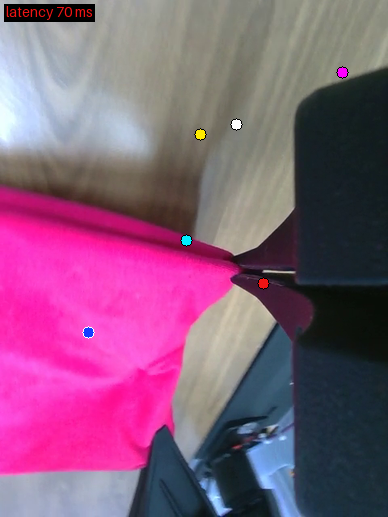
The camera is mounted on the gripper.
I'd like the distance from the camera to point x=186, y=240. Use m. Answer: 0.160
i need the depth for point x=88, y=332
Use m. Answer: 0.196
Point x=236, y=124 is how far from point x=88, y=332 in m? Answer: 0.147
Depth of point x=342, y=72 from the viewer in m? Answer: 0.159
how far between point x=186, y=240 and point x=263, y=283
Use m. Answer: 0.065
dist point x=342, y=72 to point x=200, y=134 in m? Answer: 0.080
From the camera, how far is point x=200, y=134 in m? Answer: 0.152
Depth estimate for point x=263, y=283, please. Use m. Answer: 0.103
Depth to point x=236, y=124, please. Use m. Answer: 0.156
